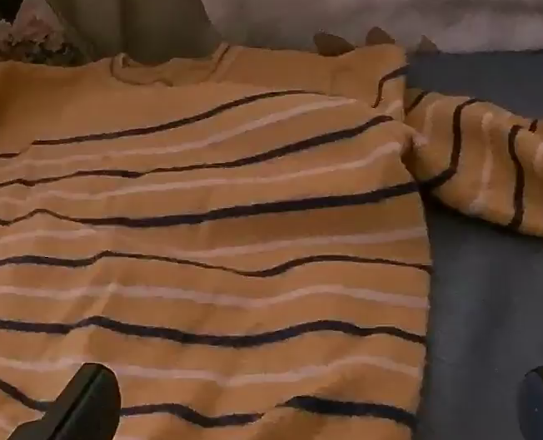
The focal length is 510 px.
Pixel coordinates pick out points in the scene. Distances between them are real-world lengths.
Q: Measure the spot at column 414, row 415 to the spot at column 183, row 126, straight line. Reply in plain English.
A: Looks like 23.7 cm.
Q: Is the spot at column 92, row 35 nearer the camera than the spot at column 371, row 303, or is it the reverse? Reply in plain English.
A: the spot at column 371, row 303
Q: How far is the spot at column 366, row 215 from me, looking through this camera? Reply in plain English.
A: That's 23.9 cm.
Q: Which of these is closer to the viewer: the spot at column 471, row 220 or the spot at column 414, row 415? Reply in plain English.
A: The spot at column 414, row 415 is the nearer one.
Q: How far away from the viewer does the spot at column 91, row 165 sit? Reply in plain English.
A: 33.0 cm from the camera.
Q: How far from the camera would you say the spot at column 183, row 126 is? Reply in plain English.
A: The camera is 32.9 cm from the spot at column 183, row 126.
